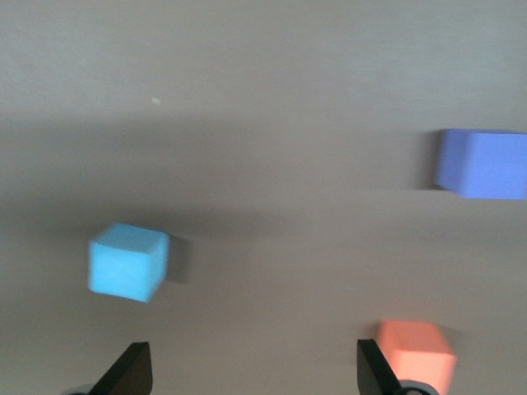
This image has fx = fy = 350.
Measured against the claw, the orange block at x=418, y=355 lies right.
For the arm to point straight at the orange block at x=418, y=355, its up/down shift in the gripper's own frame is 12 centimetres down.
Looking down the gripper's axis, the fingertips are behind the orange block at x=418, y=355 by 21 centimetres.
